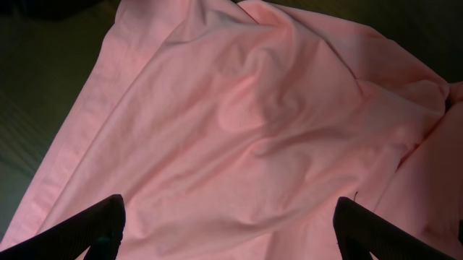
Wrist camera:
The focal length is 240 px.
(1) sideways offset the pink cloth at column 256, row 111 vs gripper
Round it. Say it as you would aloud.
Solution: Three centimetres right.
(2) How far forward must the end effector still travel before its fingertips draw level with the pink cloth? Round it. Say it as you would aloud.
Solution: Sixteen centimetres.
